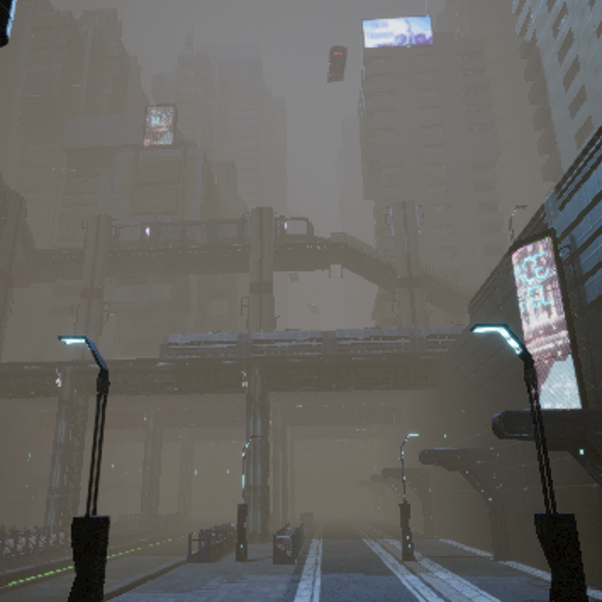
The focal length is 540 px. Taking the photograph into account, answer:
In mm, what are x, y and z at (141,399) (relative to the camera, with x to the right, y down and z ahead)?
(-15601, 9643, 52002)

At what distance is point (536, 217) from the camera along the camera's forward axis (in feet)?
71.5

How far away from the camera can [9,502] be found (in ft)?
170

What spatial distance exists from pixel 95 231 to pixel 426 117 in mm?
46323

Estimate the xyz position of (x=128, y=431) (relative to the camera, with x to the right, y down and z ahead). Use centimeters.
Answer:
(-2325, 1755, 7124)

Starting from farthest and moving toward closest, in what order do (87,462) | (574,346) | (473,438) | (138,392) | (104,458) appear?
(104,458), (87,462), (138,392), (473,438), (574,346)

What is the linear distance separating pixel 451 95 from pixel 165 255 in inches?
1822

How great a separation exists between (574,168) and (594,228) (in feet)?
10.6

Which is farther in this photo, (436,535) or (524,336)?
(436,535)

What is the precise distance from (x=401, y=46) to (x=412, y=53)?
1985 mm

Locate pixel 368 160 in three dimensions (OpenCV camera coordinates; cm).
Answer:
(904, -1896, 7468)

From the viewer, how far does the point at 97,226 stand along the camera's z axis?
54.1 m

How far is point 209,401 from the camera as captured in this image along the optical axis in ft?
175

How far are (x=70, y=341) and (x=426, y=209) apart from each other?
6443 cm

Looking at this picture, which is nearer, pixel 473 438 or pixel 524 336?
pixel 524 336

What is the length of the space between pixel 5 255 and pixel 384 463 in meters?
54.4

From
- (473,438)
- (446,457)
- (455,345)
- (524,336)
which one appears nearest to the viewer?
(524,336)

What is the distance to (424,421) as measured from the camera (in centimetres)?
4393

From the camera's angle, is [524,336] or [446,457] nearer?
[524,336]

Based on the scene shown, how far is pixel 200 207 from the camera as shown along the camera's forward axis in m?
71.2

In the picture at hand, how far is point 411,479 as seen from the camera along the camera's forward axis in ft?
139

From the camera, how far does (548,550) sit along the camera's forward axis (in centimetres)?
872

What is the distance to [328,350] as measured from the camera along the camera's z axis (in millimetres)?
37520
